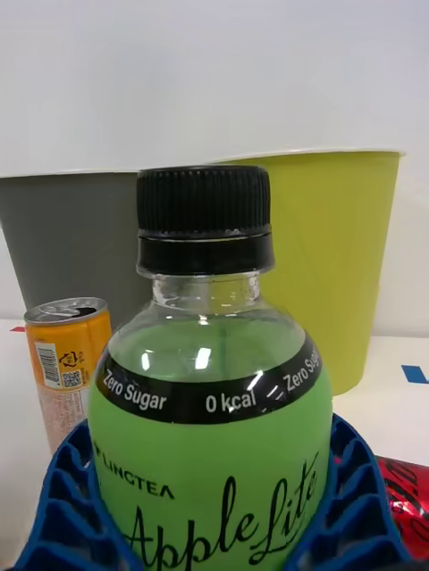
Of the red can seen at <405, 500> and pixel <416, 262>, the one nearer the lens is the red can seen at <405, 500>.
